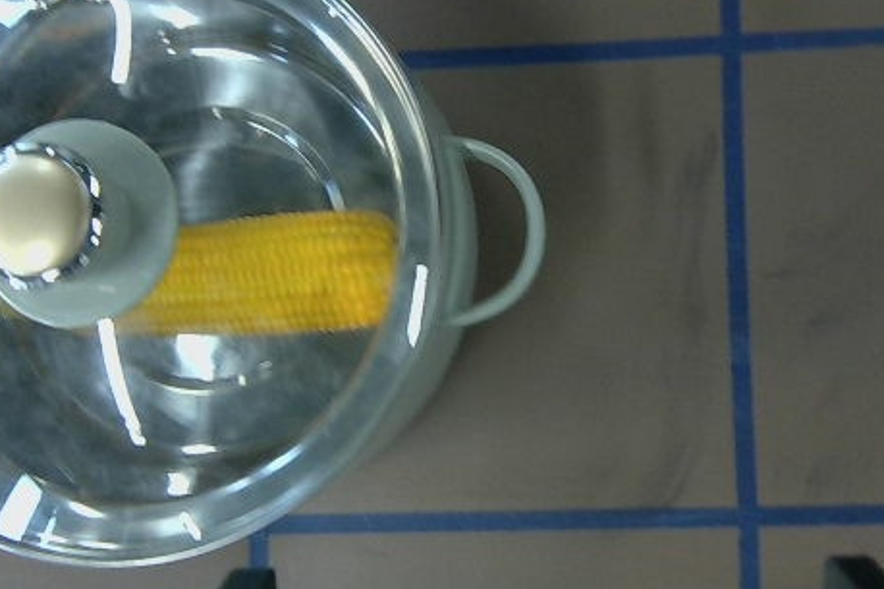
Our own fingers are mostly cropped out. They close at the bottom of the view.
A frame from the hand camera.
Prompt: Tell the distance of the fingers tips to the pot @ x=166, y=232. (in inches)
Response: approximately 7.1 inches

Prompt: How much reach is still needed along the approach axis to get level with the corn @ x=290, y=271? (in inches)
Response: approximately 8.2 inches

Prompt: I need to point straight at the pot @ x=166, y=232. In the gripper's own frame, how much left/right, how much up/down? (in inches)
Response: 4.4 inches to the left, 2.1 inches up

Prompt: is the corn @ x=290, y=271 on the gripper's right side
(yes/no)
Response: no

